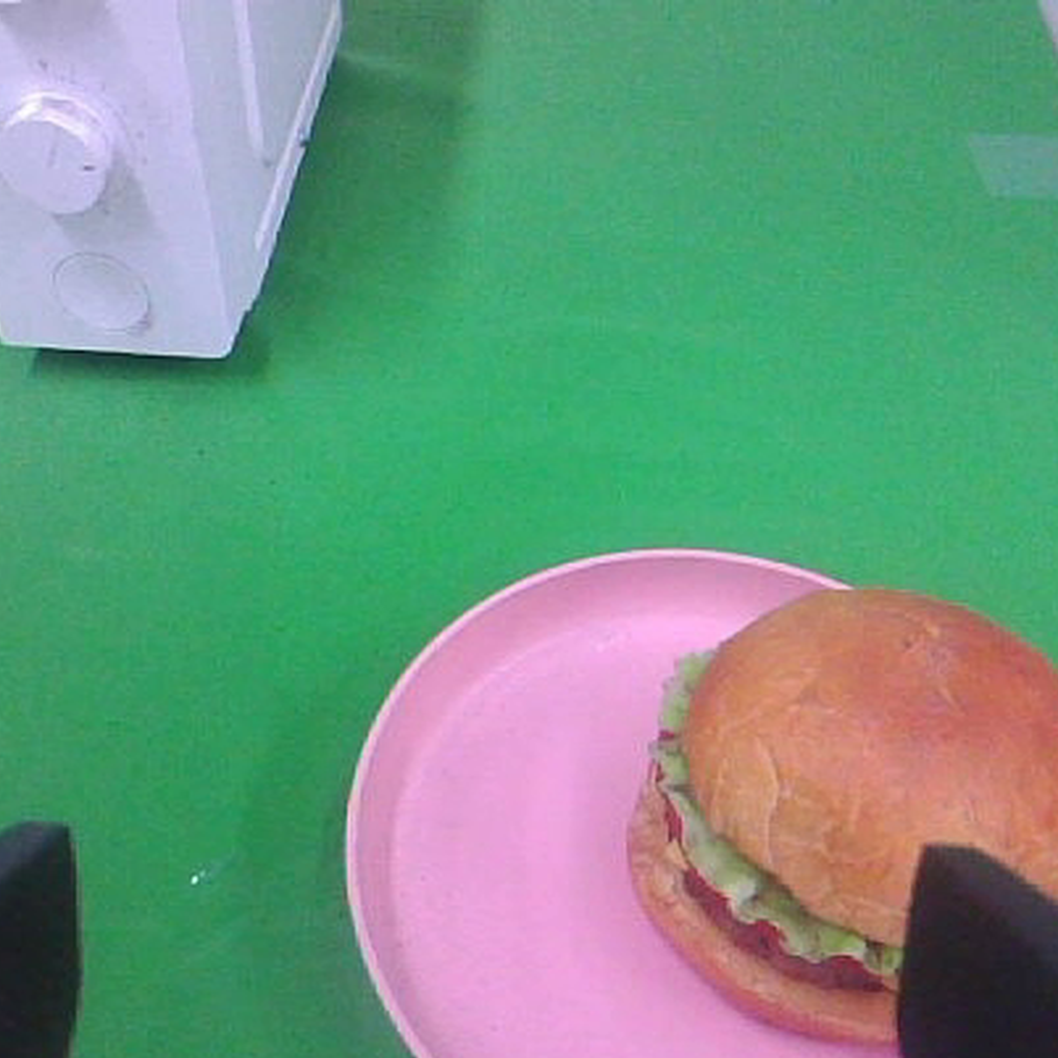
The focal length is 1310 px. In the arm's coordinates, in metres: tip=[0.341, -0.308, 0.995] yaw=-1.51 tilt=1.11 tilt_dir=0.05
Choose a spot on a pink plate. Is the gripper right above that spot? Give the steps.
Pink plate: pixel (493, 909)
Where the gripper would land: below the picture
Gap right in the picture ≈ 0.008 m
Gap up in the picture ≈ 0.133 m
Picture right, in the arm's axes = (cos(yaw), sin(yaw)) = (cos(-1.51), sin(-1.51)) = (0.061, -0.998)
Picture up, in the arm's axes = (-sin(yaw), cos(yaw)) = (0.998, 0.061)
Move = gap right × picture right + gap up × picture up = 0.008 × (0.061, -0.998) + 0.133 × (0.998, 0.061) = (0.133, 0.000) m
New position = tip + move = (0.341, -0.308) + (0.133, 0.000) = (0.474, -0.308) m
Distance to move = √(0.133² + 0.000²) = 0.133 m
Lined up (within 0.02 m)? 0.133 ≥ 0.02, so no
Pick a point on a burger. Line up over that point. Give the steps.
Burger: pixel (877, 764)
Where the gripper would land: below the picture
Gap right in the picture ≈ 0.098 m
Gap up in the picture ≈ 0.123 m
Picture right, in the arm's axes = (cos(yaw), sin(yaw)) = (cos(-1.51), sin(-1.51)) = (0.061, -0.998)
Picture up, in the arm's axes = (-sin(yaw), cos(yaw)) = (0.998, 0.061)
Move = gap right × picture right + gap up × picture up = 0.098 × (0.061, -0.998) + 0.123 × (0.998, 0.061) = (0.129, -0.090) m
New position = tip + move = (0.341, -0.308) + (0.129, -0.090) = (0.470, -0.398) m
Distance to move = √(0.129² + (-0.090)²) = 0.157 m
Lined up already (within 0.02 m)? 0.157 ≥ 0.02, so no
